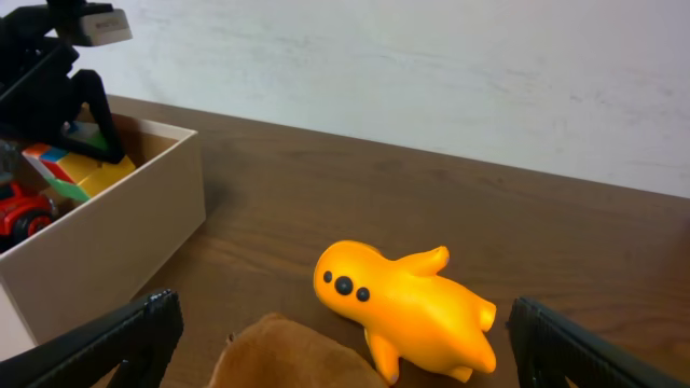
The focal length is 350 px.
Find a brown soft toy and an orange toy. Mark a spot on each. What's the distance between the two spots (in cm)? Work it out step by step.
Brown soft toy: at (278, 356), depth ≈ 19.4 cm
Orange toy: at (425, 318), depth ≈ 23.5 cm
Difference across the image ≈ 9.2 cm
Depth difference = 23.5 − 19.4 = 4.1 cm
Straight-line distance = √(difference across the image² + depth difference²) = √(9.2² + 4.1²) = 10.1 cm
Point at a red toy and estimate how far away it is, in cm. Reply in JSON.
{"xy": [27, 208], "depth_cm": 30.3}
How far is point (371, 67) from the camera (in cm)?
55.4
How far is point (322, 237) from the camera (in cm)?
38.4
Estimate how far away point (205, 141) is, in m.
0.536
